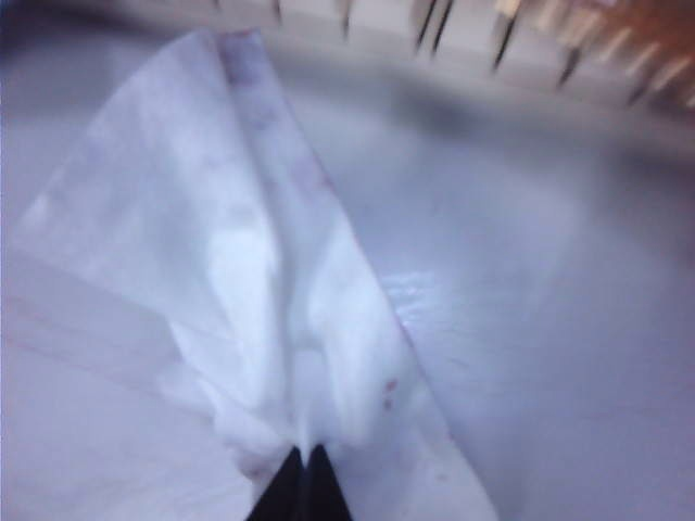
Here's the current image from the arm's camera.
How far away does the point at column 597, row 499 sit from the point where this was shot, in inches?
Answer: 5.5 inches.
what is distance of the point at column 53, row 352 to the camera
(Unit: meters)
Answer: 0.184 meters.
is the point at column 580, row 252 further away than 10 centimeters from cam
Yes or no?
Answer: Yes.
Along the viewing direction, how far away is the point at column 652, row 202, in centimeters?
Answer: 16.1 centimeters.
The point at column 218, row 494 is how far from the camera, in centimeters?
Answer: 16.1 centimeters.
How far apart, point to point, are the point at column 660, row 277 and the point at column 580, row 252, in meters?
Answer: 0.024 meters.
